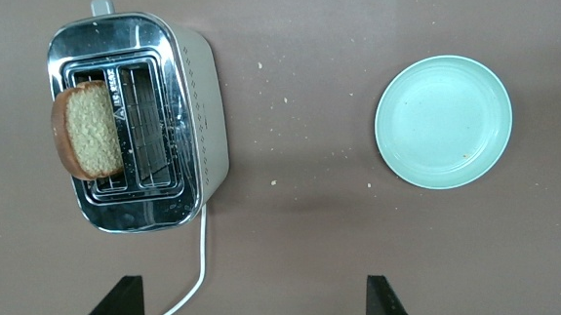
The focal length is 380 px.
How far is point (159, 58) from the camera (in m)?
0.40
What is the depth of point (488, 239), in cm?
60.1
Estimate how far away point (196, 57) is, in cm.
47.7
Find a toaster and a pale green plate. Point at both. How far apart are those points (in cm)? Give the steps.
Toaster: pixel (194, 122), depth ~ 42.3 cm
Pale green plate: pixel (444, 122), depth ~ 56.8 cm
Gap in the image plane ~ 34.3 cm
Depth gap = 56.8 - 42.3 = 14.5 cm
Total distance = sqrt(gap in the image plane**2 + depth gap**2) = sqrt(34.3**2 + 14.5**2) = 37.2 cm
